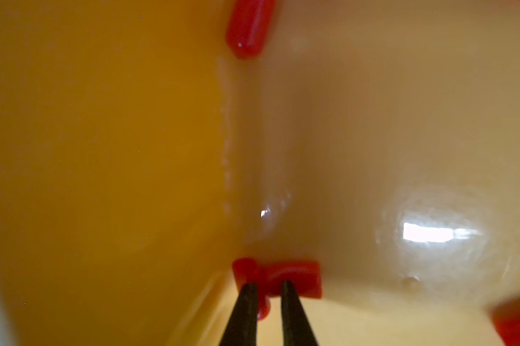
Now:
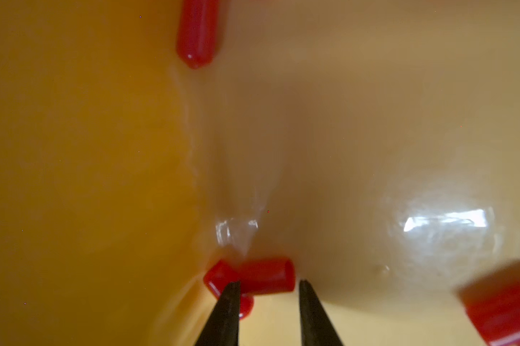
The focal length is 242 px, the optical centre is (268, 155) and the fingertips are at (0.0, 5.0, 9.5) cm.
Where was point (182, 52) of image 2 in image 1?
[232, 40]
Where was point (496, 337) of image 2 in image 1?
out of view
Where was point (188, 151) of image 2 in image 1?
[225, 142]
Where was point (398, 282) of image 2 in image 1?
[429, 295]
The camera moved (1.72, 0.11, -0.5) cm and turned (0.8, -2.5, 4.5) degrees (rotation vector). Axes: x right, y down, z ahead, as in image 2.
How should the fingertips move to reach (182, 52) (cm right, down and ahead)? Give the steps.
In image 1: (232, 40)
Lens distortion: small
Corrected for the turn = (232, 40) rotated by (-0.8, 2.5, -4.5) degrees = (234, 48)
Shift in x = 234 − 182 = 52 px
Pixels from centre = 234 − 268 = -34 px
Depth = (focal length × move right − pixels from centre × move ahead) / shift = (242 × 1.72 − (-34) × (-0.5)) / 52 = (416.24 − 17) / 52 = 399.24 / 52 = 7.7 cm
Right of the camera ≈ -2.7 cm
Down from the camera ≈ -3.1 cm
From the fingertips = (right, down, depth) − fingertips = (-2.7, -3.1, 7.7) − (0.0, 5.0, 9.5) = (-2.7, -8.1, -1.8) cm
Would closing now pinch that exact spot? no
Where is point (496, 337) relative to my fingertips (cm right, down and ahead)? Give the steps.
In image 1: out of view, so can't triangulate
Depth by eye ≈ 7.6 cm
Right of the camera ≈ 7.2 cm
Down from the camera ≈ 5.4 cm
From the fingertips = (right, down, depth) − fingertips = (7.2, 5.4, 7.6) − (0.0, 5.0, 9.5) = (7.2, 0.4, -1.9) cm
Would closing now pinch that exact spot? no
